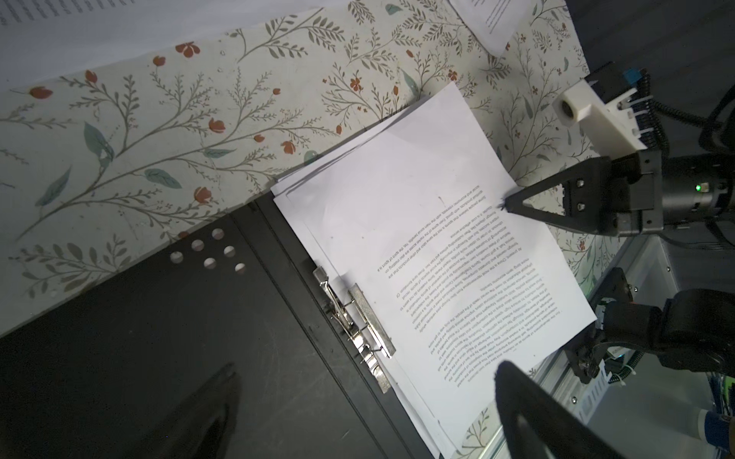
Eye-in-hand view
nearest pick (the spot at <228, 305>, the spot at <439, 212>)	the spot at <228, 305>
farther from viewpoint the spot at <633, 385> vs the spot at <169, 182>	the spot at <633, 385>
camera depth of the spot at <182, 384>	7.1 inches
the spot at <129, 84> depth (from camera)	7.2 inches
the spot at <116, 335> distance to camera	6.6 inches
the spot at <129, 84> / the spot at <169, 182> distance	2.7 inches
